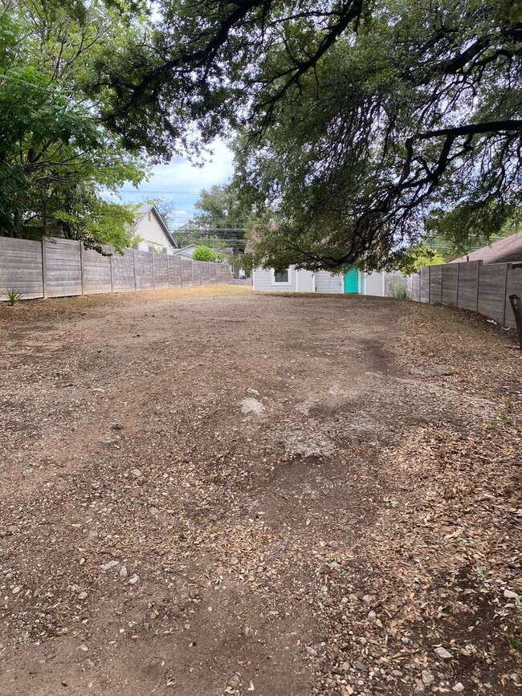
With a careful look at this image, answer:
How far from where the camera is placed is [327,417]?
3.59m

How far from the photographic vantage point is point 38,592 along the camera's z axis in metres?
1.93

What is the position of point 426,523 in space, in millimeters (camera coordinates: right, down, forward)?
(932, 989, 2324)

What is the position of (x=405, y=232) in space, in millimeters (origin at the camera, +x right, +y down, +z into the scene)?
(3950, -3151, 11266)

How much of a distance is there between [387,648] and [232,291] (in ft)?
63.7

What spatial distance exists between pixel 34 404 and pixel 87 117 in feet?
22.1

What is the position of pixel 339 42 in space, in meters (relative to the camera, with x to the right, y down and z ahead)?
(1.32, -5.13, 6.95)

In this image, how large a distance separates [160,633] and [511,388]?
409 cm

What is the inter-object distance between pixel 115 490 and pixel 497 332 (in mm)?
8039

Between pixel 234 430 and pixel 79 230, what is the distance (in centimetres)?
1283

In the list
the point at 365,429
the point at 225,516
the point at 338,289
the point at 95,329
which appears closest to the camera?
the point at 225,516

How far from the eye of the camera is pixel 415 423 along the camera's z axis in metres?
3.47

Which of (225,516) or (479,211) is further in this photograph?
(479,211)

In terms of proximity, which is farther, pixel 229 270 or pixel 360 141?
pixel 229 270

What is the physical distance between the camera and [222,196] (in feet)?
143

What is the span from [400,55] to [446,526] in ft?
23.1

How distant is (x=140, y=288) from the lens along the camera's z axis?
17.8m

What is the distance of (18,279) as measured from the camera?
33.5ft

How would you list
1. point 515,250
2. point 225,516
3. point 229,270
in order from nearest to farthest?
point 225,516 → point 515,250 → point 229,270

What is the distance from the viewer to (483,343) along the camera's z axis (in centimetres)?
667

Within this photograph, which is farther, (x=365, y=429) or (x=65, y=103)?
(x=65, y=103)

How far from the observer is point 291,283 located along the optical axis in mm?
21641

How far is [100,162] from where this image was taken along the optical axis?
11273mm
